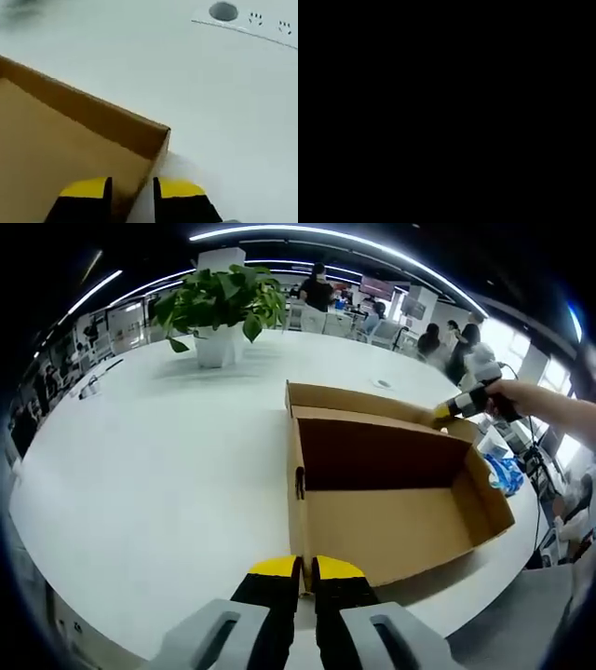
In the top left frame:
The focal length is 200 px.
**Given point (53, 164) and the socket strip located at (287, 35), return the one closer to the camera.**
The closer one is point (53, 164).

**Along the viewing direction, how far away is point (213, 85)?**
Approximately 19.2 cm.

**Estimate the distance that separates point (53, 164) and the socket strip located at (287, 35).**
About 29.6 cm apart.

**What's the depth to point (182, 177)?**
About 16.6 cm from the camera.

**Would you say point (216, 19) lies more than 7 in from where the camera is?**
yes

